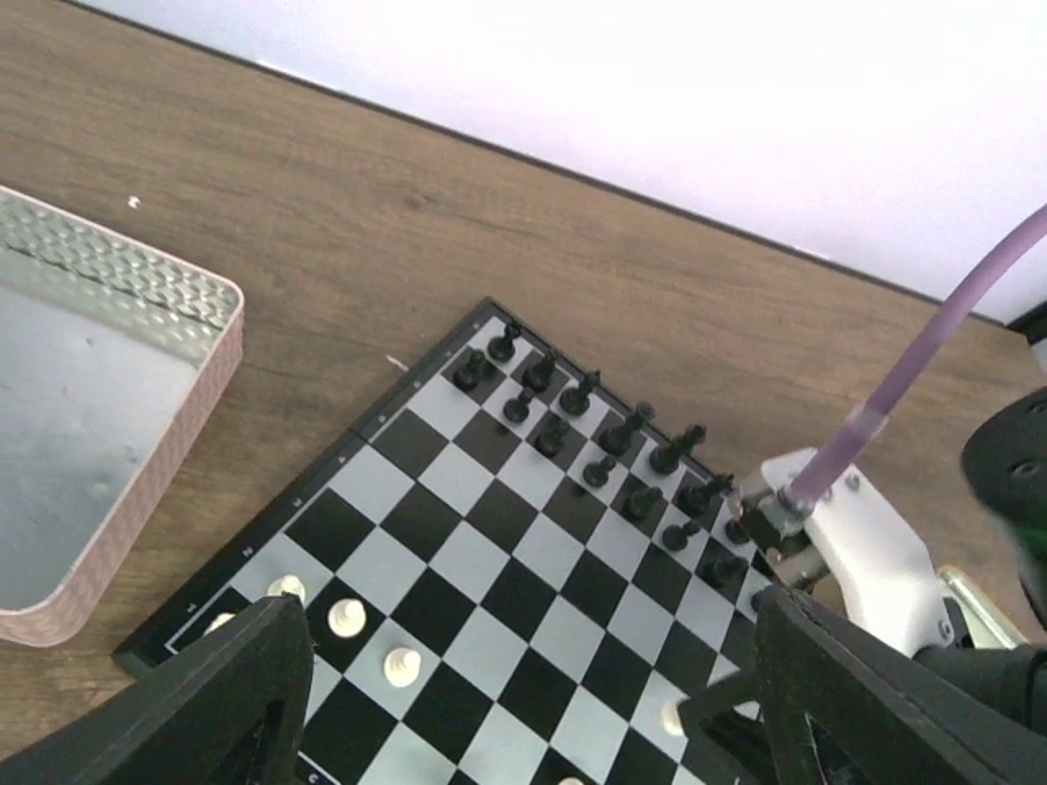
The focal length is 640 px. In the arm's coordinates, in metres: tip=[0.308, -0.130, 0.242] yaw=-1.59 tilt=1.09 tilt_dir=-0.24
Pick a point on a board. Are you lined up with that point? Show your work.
Board: pixel (553, 622)
Going straight down, the gripper lands at: (330, 764)
Gap right in the picture ~ 0.100 m
Gap up in the picture ~ 0.067 m
Picture right, in the arm's axes = (cos(yaw), sin(yaw)) = (cos(-1.59), sin(-1.59)) = (-0.019, -1.000)
Picture up, in the arm's axes = (-sin(yaw), cos(yaw)) = (1.000, -0.019)
Move = gap right * picture right + gap up * picture up = 0.100 * (-0.019, -1.000) + 0.067 * (1.000, -0.019) = (0.065, -0.101) m
New position = tip + move = (0.308, -0.130) + (0.065, -0.101) = (0.373, -0.231) m
Distance to move = sqrt(0.065**2 + (-0.101)**2) = 0.120 m
Lined up (within 0.02 m)? 0.120 >= 0.02, so no
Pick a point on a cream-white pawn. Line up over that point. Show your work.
Cream-white pawn: pixel (401, 661)
Going straight down, the gripper lands at: (330, 764)
Gap right in the picture ~ 0.023 m
Gap up in the picture ~ 0.039 m
Picture right, in the arm's axes = (cos(yaw), sin(yaw)) = (cos(-1.59), sin(-1.59)) = (-0.019, -1.000)
Picture up, in the arm's axes = (-sin(yaw), cos(yaw)) = (1.000, -0.019)
Move = gap right * picture right + gap up * picture up = 0.023 * (-0.019, -1.000) + 0.039 * (1.000, -0.019) = (0.039, -0.024) m
New position = tip + move = (0.308, -0.130) + (0.039, -0.024) = (0.347, -0.154) m
Distance to move = sqrt(0.039**2 + (-0.024)**2) = 0.046 m
Lined up already (within 0.02 m)? 0.046 >= 0.02, so no
